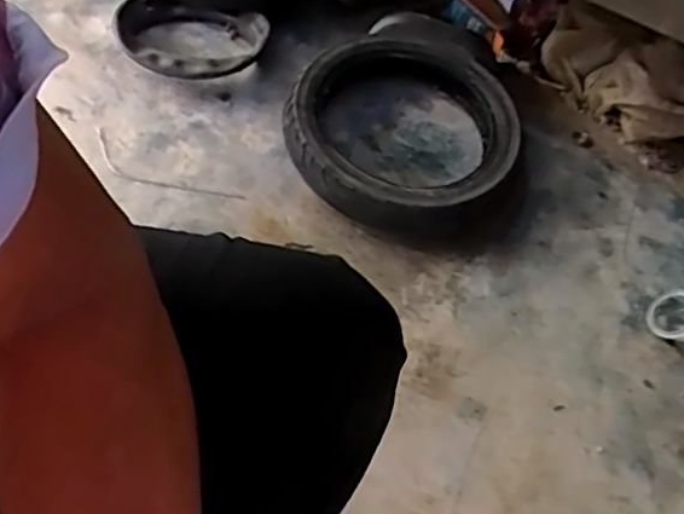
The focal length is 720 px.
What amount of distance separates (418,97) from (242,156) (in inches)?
12.23

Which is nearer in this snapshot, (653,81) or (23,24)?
(23,24)

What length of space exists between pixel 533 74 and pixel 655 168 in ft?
0.85

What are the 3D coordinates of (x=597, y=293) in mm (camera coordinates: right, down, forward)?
(356, 51, 996)

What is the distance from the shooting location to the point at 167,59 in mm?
1078

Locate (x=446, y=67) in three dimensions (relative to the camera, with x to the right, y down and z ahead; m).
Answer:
(0.166, -0.302, 1.141)

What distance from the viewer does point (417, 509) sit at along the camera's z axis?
80.1cm

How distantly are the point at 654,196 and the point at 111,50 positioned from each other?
86.7cm

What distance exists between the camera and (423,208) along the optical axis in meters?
0.98

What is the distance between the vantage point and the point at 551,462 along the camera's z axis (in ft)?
2.81

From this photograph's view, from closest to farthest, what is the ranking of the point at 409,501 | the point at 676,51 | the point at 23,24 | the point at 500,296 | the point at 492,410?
the point at 23,24 < the point at 409,501 < the point at 492,410 < the point at 500,296 < the point at 676,51

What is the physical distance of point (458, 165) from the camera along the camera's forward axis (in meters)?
1.10

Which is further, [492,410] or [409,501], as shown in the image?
[492,410]

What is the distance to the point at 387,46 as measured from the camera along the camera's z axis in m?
1.14

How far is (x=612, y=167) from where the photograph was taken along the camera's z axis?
43.79 inches

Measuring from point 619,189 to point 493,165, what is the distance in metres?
0.22

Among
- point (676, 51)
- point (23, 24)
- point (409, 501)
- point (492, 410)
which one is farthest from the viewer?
point (676, 51)

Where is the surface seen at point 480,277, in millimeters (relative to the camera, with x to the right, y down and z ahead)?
(192, 28, 995)

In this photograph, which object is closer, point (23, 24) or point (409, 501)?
point (23, 24)

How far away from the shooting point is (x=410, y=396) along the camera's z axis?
0.88m

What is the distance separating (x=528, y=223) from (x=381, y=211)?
0.23 meters

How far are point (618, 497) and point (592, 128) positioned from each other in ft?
1.97

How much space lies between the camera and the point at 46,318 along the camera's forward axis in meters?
0.27
